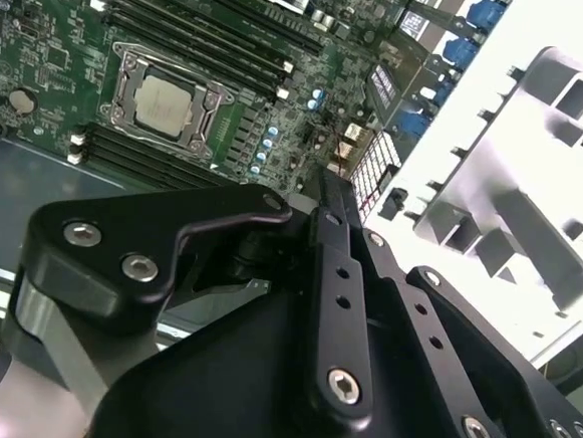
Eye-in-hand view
So how far is pixel (73, 150) from pixel (18, 104) in mm? 58 millimetres or so.
So how far is pixel (259, 190) from pixel (70, 380) in mm? 67 millimetres or so.
So how far is pixel (501, 225) from pixel (525, 112) in mm? 119 millimetres or so.
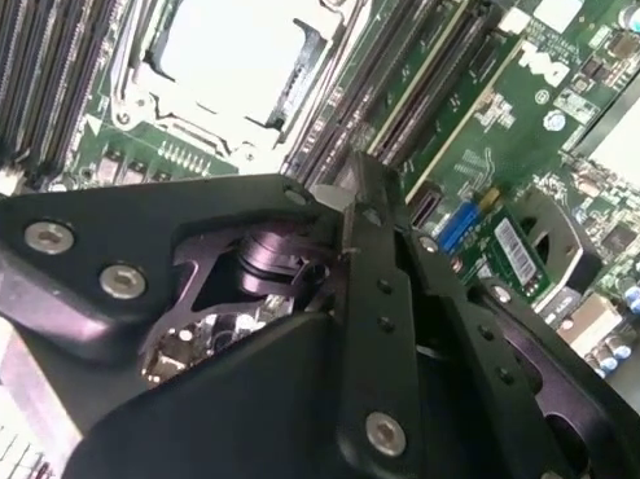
So how far is pixel (267, 154) from pixel (271, 159) in mm? 3 millimetres or so.
So how far is pixel (390, 458) from pixel (56, 434) in mm? 42 millimetres or so.
So how far is pixel (78, 343) from pixel (459, 30) in mm? 159 millimetres or so.
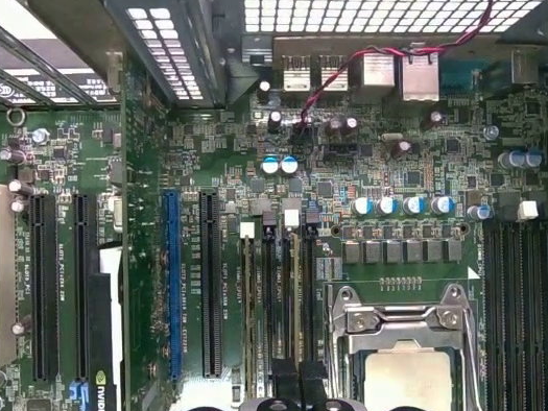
So how far is pixel (501, 329) from pixel (302, 303) in mm? 103 millimetres or so.
So how far is pixel (317, 260) from pixel (312, 403) in mm? 91 millimetres or so.
So how far is pixel (26, 406) from pixel (266, 274) in mm? 135 millimetres or so.
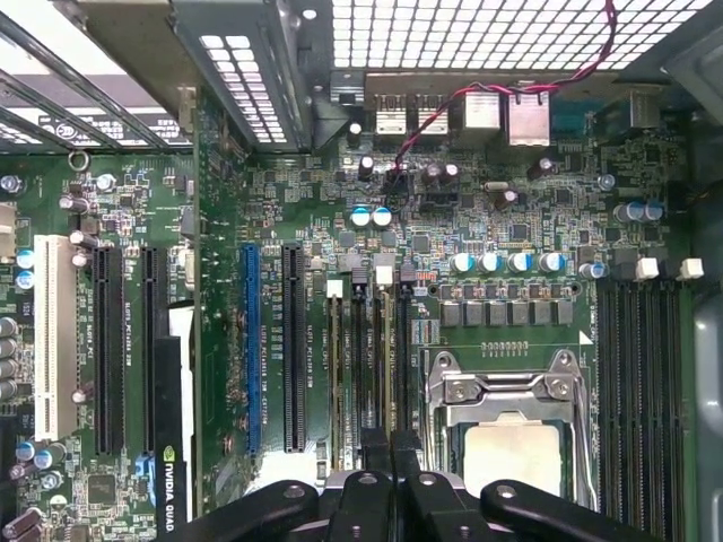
So how far is pixel (538, 326) from pixel (588, 233) in mm? 50 millimetres or so.
So how far is pixel (464, 515) from pixel (102, 497) in mm? 177 millimetres or so.
So how far is pixel (498, 286) from pixel (249, 289) in mm? 112 millimetres or so.
